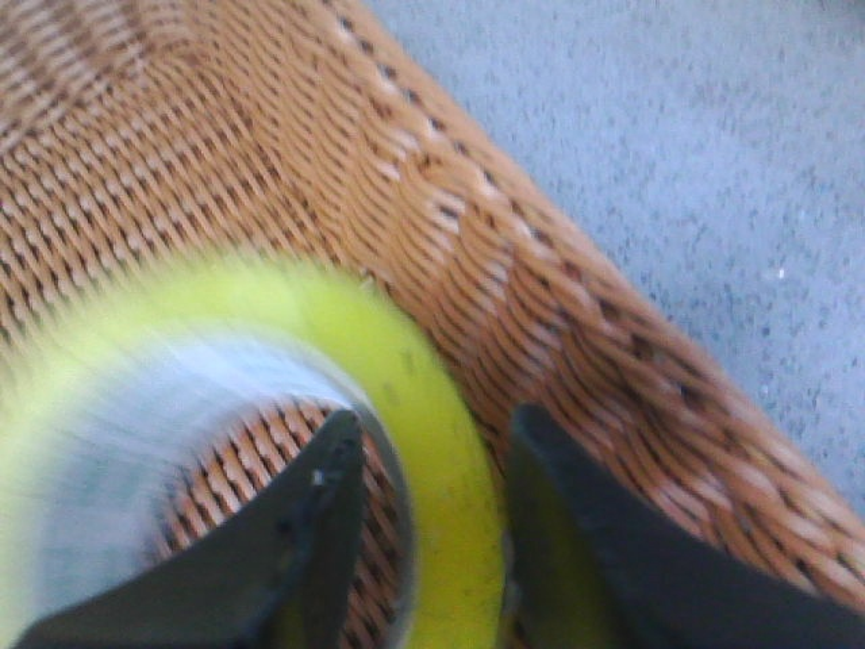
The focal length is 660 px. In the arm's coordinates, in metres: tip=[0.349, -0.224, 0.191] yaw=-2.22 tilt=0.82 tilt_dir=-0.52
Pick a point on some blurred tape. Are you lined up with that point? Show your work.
Blurred tape: pixel (419, 387)
Spot straight below the gripper: (434, 493)
Offset right in the picture ~ -0.003 m
Offset up in the picture ~ 0.020 m
Picture right, in the arm's axes = (cos(yaw), sin(yaw)) = (cos(-2.22), sin(-2.22)) = (-0.605, -0.797)
Picture up, in the arm's axes = (-sin(yaw), cos(yaw)) = (0.797, -0.605)
Move = offset right * picture right + offset up * picture up = -0.003 * (-0.605, -0.797) + 0.020 * (0.797, -0.605) = (0.018, -0.010) m
Target = tip + move = (0.349, -0.224) + (0.018, -0.010) = (0.367, -0.234) m
Length of the move = sqrt(0.018**2 + (-0.010)**2) = 0.021 m
Lined up (within 0.02 m)? 0.021 >= 0.02, so no
